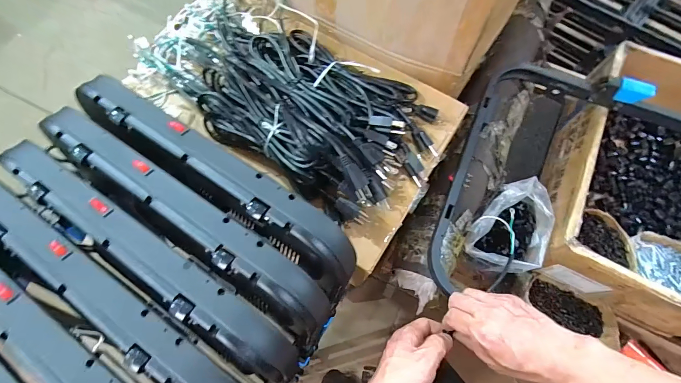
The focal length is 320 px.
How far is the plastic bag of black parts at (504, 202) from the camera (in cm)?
64.8
